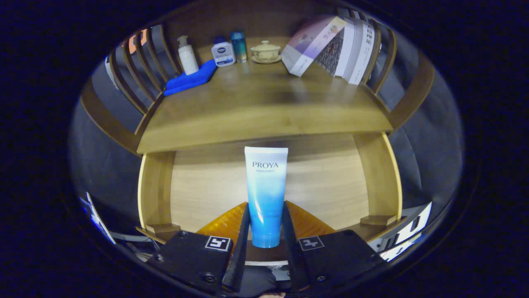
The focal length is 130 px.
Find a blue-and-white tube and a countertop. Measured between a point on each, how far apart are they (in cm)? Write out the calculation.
Blue-and-white tube: at (265, 194), depth: about 11.5 cm
Countertop: at (264, 111), depth: about 20.1 cm
Offset across the image: about 11.6 cm
Depth offset = 20.1 - 11.5 = 8.6 cm
Distance = sqrt(offset across the image^2 + depth offset^2) = sqrt(11.6^2 + 8.6^2) = 14.4 cm
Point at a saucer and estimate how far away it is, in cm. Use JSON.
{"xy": [267, 61], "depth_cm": 28.2}
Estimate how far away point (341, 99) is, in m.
0.216
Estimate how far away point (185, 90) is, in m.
0.259
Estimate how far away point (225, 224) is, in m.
0.087
